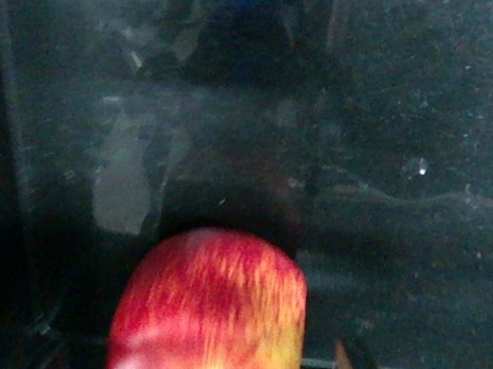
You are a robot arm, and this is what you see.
Question: State the distance between the gripper fingertips and the red apple at x=207, y=356. Measure in millimeters. No need to be exact.
Answer: Roughly 20 mm.

